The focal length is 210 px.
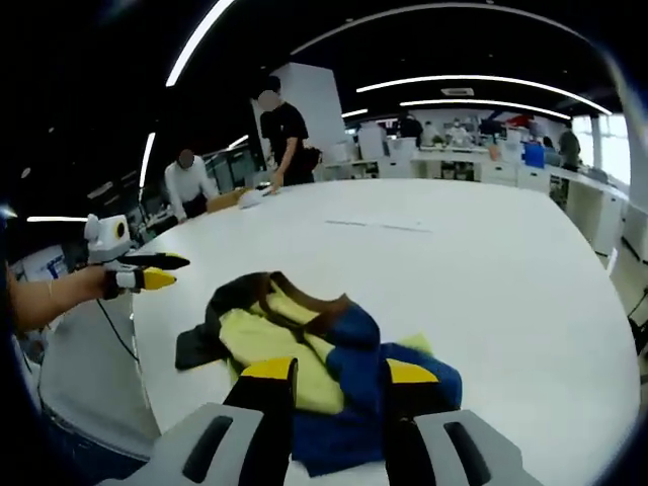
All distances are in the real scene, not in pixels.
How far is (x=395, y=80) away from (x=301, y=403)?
576.7 cm

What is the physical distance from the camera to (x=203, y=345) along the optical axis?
25.7 centimetres

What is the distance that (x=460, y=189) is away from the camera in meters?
0.649

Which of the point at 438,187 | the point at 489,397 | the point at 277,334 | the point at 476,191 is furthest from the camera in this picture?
the point at 438,187

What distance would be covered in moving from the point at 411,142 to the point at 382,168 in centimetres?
48.8

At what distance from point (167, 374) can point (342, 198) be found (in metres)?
0.751

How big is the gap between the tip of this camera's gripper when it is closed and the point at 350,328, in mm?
74

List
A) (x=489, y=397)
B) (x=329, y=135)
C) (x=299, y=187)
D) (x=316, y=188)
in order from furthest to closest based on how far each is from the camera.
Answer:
(x=329, y=135)
(x=299, y=187)
(x=316, y=188)
(x=489, y=397)

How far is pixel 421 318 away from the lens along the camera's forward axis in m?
0.230

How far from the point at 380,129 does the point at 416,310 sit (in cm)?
255.3

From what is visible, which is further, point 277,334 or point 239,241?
point 239,241

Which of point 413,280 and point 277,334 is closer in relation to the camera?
point 277,334

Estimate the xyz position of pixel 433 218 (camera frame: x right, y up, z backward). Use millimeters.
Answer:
(235, 95, -461)

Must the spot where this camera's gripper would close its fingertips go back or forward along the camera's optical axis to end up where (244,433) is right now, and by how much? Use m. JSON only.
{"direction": "back", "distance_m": 0.082}

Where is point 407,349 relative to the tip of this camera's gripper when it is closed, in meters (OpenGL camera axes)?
(0.058, -0.030, -0.053)

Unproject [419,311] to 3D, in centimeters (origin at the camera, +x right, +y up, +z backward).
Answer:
(10.4, -6.4, -24.1)

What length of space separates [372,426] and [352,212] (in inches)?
21.65

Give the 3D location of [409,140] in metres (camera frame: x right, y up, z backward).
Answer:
(0.872, 1.362, -2.091)

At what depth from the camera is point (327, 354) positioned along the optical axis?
0.196m

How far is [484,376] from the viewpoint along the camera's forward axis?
0.145 metres

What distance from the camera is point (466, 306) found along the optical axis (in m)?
0.227

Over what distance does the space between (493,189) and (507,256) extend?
20.46 inches

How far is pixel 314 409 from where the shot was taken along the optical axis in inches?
6.07

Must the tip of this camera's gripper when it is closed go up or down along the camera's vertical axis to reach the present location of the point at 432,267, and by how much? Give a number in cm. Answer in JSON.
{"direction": "up", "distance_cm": 4.1}

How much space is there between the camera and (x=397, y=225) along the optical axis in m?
0.464

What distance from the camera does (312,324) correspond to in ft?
0.744

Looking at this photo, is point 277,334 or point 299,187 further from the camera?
point 299,187
